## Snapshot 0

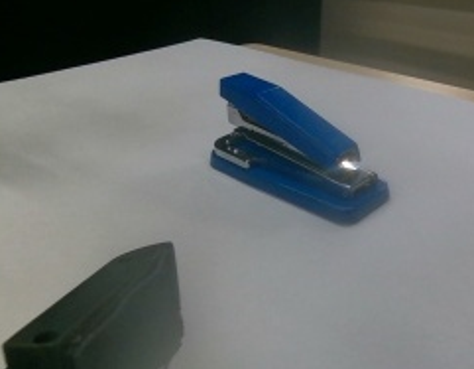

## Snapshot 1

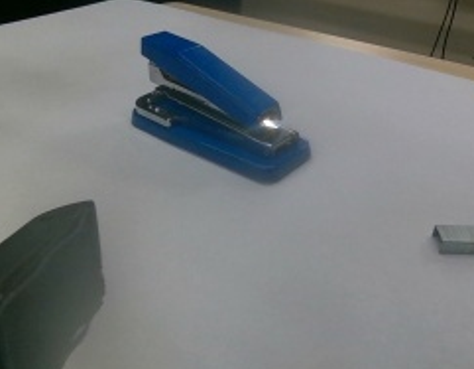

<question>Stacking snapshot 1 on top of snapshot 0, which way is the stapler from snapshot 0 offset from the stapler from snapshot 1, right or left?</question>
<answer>Right</answer>
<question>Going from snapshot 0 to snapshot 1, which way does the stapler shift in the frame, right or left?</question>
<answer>Left</answer>
